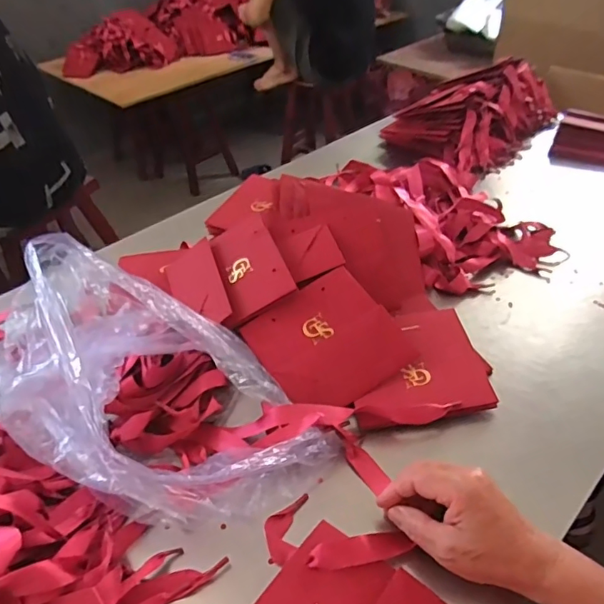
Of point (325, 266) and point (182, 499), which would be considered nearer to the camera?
point (182, 499)

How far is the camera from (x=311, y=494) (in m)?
0.45

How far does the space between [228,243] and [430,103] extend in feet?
1.69

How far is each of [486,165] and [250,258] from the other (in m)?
0.52

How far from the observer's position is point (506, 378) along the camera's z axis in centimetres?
52.9

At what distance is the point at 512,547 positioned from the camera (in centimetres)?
33.5

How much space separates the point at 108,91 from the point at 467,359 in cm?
227.2

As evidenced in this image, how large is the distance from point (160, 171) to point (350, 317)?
2.40 m

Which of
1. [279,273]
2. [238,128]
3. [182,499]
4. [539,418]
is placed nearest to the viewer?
[182,499]

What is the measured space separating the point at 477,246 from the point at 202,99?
221.0 centimetres

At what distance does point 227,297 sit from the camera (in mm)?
573

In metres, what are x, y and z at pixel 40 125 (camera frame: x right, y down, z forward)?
(-0.687, -0.461, 1.412)

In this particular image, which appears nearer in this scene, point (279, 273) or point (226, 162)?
point (279, 273)

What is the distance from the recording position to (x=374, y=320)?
55.1 centimetres

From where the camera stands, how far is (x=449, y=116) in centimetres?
90.3

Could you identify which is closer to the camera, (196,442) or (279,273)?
(196,442)

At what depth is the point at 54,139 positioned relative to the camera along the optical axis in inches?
57.03

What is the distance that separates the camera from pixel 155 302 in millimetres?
492

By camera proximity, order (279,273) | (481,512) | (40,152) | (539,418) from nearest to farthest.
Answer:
1. (481,512)
2. (539,418)
3. (279,273)
4. (40,152)

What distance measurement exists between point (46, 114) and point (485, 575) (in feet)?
4.93

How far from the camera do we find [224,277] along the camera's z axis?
605 mm

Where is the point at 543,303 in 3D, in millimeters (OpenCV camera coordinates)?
(303, 2, 616)

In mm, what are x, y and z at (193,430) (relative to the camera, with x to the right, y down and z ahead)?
(-108, 129, 501)
